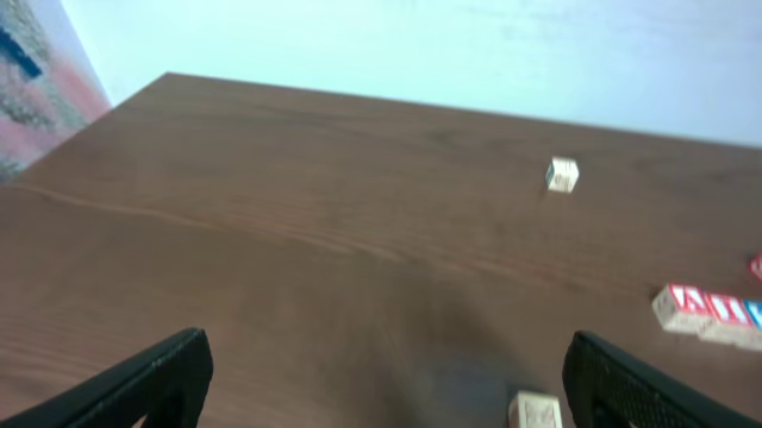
Operator: The cube at [532, 409] sideways from the fingers: how far?
Robot: Right: 0.108 meters.
Operator: Please tell me how far I should go up or down in the tool frame to center on the cube at [532, 409].
Robot: Down: 0.175 meters.
Operator: How much approach distance remains between the fingertips and the cube at [532, 409]?
Robot: 0.115 meters.
